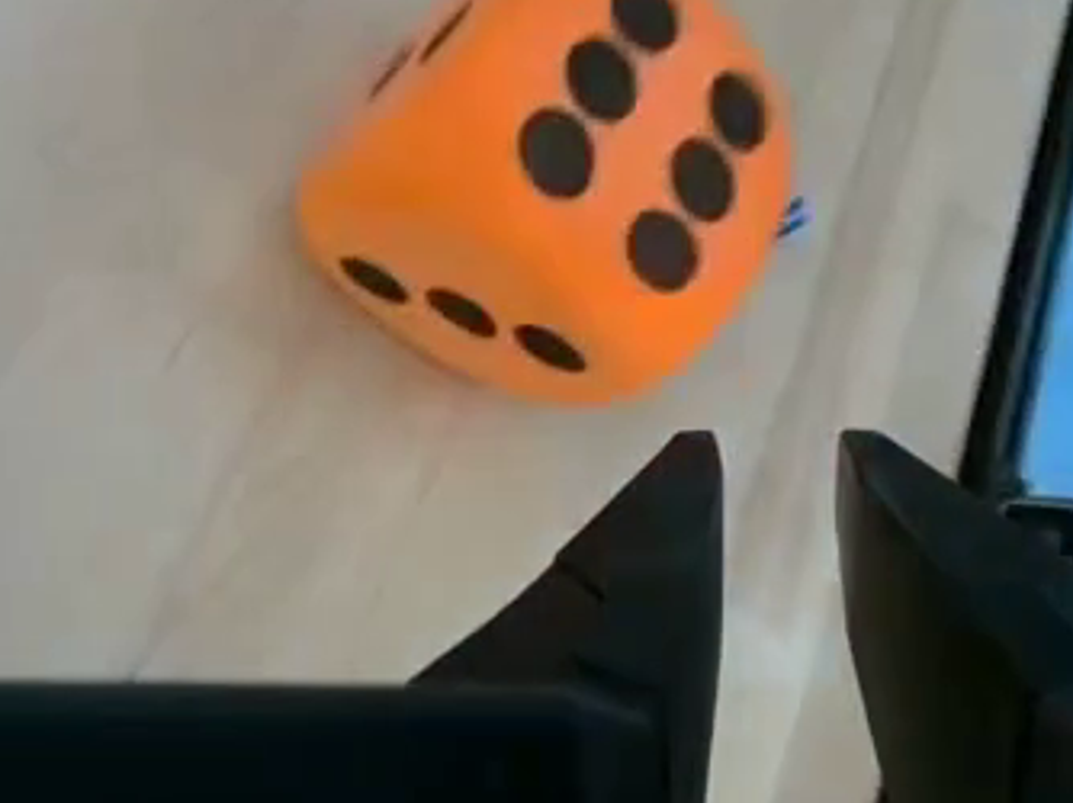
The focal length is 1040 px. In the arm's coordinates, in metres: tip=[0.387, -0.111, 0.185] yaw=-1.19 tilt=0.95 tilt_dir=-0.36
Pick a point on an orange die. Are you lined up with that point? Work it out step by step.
Orange die: at (544, 200)
Spot straight below the gripper: (193, 547)
Gap right in the picture ≈ 0.020 m
Gap up in the picture ≈ 0.058 m
Picture right, in the arm's axes = (cos(yaw), sin(yaw)) = (cos(-1.19), sin(-1.19)) = (0.372, -0.928)
Picture up, in the arm's axes = (-sin(yaw), cos(yaw)) = (0.928, 0.372)
Move = gap right × picture right + gap up × picture up = 0.020 × (0.372, -0.928) + 0.058 × (0.928, 0.372) = (0.061, 0.003) m
Target = tip + move = (0.387, -0.111) + (0.061, 0.003) = (0.448, -0.108) m
Distance to move = √(0.061² + 0.003²) = 0.061 m
Lined up (within 0.02 m)? 0.061 ≥ 0.02, so no
